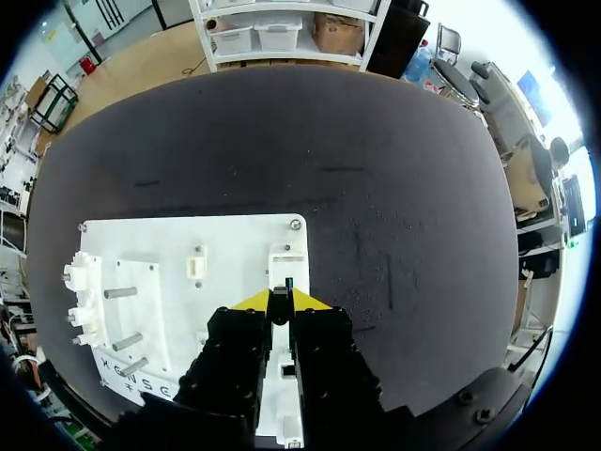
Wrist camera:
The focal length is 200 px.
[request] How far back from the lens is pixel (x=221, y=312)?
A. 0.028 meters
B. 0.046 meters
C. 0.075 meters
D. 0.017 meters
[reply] C. 0.075 meters
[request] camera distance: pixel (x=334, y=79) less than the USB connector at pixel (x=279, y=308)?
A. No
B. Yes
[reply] A. No
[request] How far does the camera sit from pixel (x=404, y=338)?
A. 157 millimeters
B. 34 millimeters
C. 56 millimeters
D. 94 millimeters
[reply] A. 157 millimeters
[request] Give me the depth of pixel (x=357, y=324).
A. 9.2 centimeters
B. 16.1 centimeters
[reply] B. 16.1 centimeters
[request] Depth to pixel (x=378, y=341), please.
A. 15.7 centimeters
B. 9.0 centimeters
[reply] A. 15.7 centimeters
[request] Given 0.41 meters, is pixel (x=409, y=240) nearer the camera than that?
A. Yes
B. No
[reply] A. Yes
